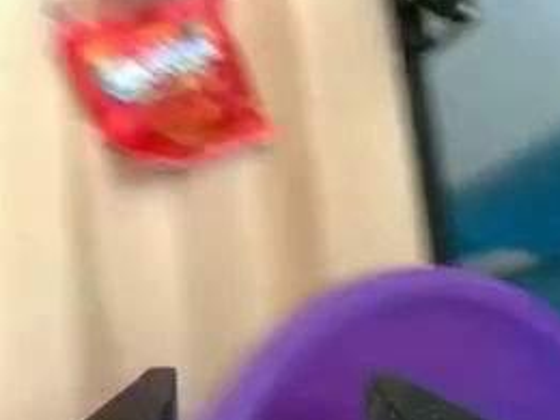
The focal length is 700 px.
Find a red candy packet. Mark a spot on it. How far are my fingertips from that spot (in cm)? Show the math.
Where the fingertips would meet: pixel (275, 400), depth: about 11.0 cm
Red candy packet: pixel (154, 63), depth: about 30.8 cm
Ahead = object depth - fingertip depth = 30.8 - 11.0 = 19.8 cm
Right of the fingertips: about -3.5 cm
Down from the fingertips: about -11.4 cm
Total distance = sqrt(ahead^2 + right^2 + down^2) = sqrt(19.8^2 + (-3.5)^2 + (-11.4)^2) = 23.1 cm
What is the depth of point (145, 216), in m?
0.30
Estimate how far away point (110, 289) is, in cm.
29.2
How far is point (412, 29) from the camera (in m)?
0.39
